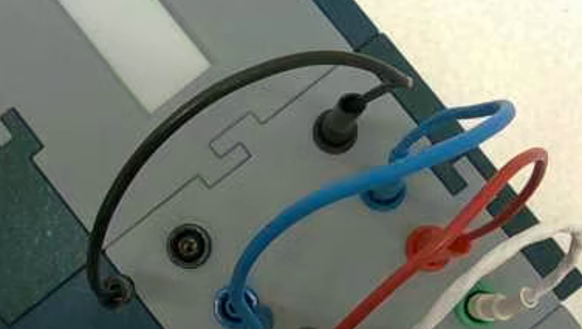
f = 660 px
Am I right that pixel (3, 306) is closer to the camera than pixel (502, 76), or not? Yes or no? Answer: yes
Find the distance between pixel (166, 84) and the camera. I need it in centimetres. A rough figure will do. Answer: 21 cm
What distance is there between the empty black socket seen at (189, 246) and pixel (287, 99)? I need it in centimetres. A rough figure will do. Answer: 5 cm
